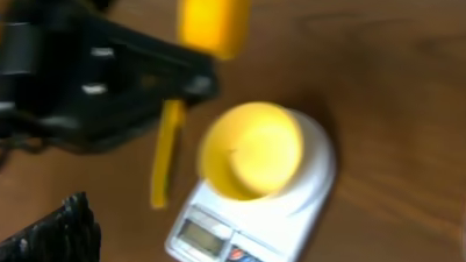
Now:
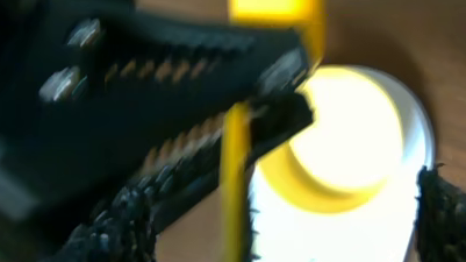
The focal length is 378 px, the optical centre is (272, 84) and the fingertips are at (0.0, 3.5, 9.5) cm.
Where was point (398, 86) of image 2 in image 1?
[311, 125]
